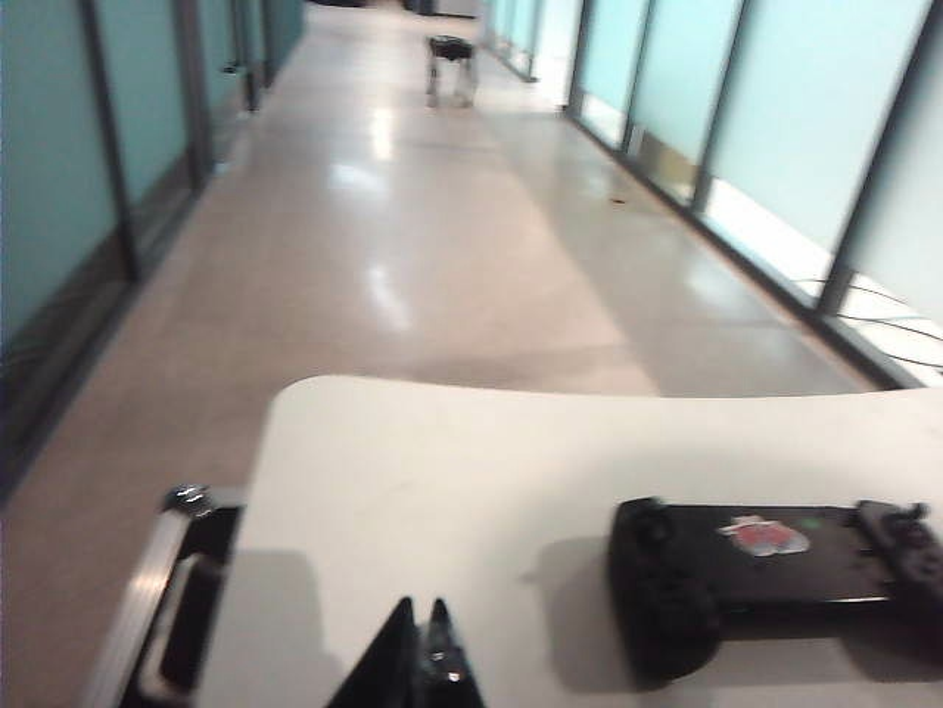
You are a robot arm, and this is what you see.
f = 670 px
Could you estimate how far the remote control near <766, 567> is from the fingertips of the gripper?
=> 366 mm.
